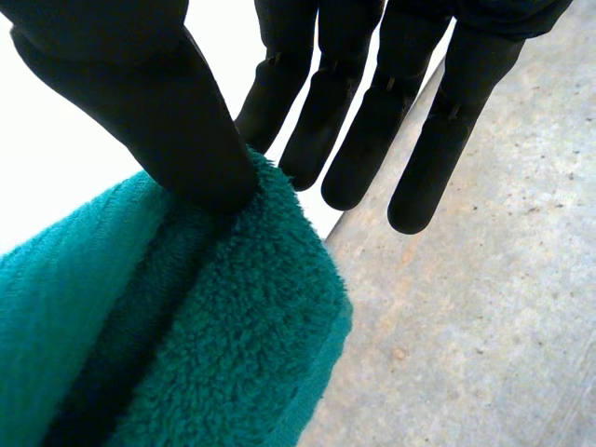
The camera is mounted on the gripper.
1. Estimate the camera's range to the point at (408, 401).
Around 648 millimeters.
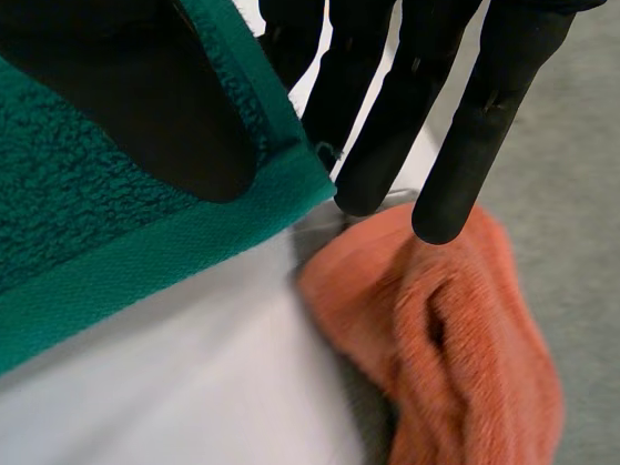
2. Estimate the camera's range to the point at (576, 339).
Around 608 millimeters.
